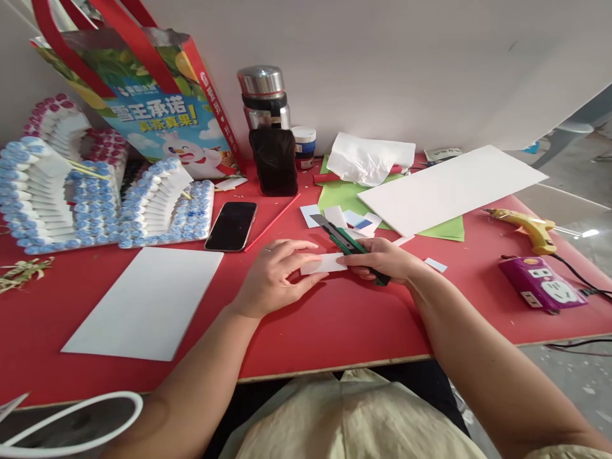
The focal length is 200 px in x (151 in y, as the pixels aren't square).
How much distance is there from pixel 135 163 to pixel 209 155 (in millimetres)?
259

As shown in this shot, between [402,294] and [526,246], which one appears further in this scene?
[526,246]

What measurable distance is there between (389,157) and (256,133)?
0.995ft

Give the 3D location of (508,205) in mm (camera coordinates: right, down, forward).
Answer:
(455, -71, 424)

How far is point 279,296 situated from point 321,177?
35.1 cm

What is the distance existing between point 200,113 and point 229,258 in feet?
1.045

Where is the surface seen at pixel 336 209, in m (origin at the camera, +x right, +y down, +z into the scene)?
(0.065, -0.055, 0.408)

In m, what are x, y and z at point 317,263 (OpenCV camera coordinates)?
(0.018, 0.071, 0.306)

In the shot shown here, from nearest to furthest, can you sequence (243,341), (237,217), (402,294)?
(243,341) → (402,294) → (237,217)

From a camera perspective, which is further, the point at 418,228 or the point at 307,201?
the point at 307,201

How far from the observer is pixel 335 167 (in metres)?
0.438

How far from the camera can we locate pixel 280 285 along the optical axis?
0.246 metres

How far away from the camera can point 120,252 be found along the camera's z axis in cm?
37.0

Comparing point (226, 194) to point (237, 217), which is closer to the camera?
point (226, 194)

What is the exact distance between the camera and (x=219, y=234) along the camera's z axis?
67.5 centimetres

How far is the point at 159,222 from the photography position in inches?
14.80

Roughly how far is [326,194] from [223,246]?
1.378 feet

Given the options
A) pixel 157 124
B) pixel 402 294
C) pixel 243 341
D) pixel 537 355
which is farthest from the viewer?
pixel 537 355

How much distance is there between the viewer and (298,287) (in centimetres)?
26.2

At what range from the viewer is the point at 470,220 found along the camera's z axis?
39.3 cm

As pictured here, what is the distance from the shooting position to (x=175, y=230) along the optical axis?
1.210ft

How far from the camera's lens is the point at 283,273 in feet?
0.806

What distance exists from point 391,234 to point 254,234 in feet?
0.862
